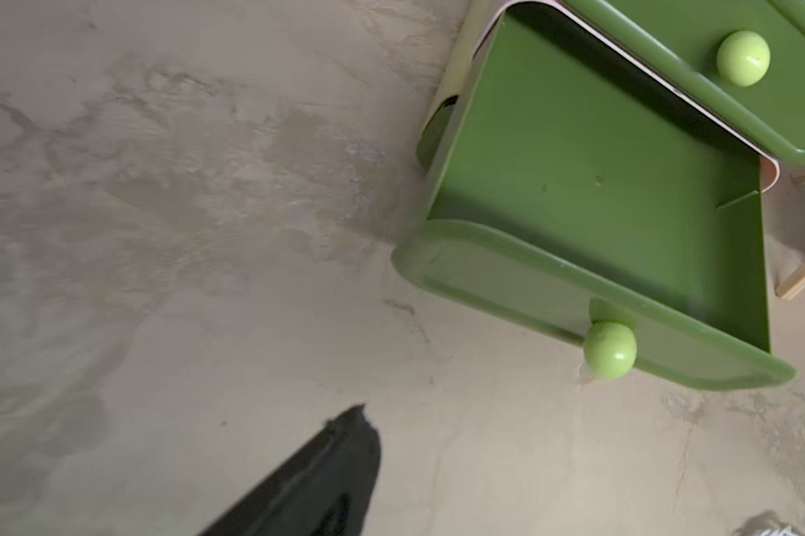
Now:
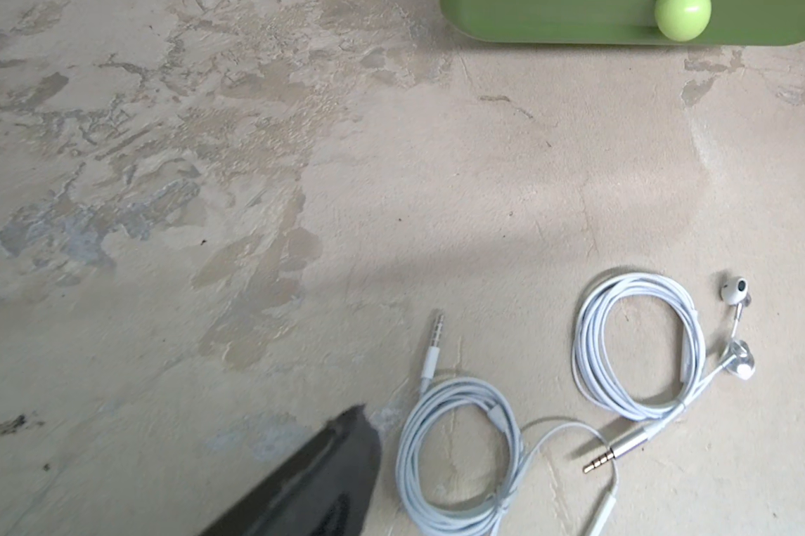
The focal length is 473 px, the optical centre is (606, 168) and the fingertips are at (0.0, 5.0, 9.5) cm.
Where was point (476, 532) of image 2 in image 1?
out of view
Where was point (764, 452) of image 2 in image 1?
out of view
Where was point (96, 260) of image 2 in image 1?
out of view
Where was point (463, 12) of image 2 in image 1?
[408, 268]
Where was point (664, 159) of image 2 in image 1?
[538, 439]
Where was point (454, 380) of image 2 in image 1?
out of view
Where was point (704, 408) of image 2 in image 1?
out of view
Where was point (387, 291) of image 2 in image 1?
[155, 524]
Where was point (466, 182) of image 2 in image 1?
[324, 399]
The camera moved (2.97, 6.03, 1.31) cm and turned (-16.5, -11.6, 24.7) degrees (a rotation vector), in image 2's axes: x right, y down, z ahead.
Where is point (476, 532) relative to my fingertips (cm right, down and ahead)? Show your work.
Same point in image 1: out of view, so can't triangulate
Estimated depth ≈ 18.0 cm
Right of the camera ≈ -4.9 cm
Down from the camera ≈ 13.1 cm
Offset = (right, down, depth) − fingertips = (-4.9, 13.1, 18.0) − (0.0, 5.0, 9.5) = (-4.9, 8.1, 8.5) cm
Between the fingers? no
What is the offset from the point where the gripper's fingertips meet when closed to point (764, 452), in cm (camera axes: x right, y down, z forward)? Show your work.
Same point in image 1: out of view, so can't triangulate
Estimated depth ≈ 22.4 cm
Right of the camera ≈ 7.6 cm
Down from the camera ≈ 12.7 cm
Offset = (right, down, depth) − fingertips = (7.6, 12.7, 22.4) − (0.0, 5.0, 9.5) = (7.6, 7.7, 12.9) cm
Between the fingers? no
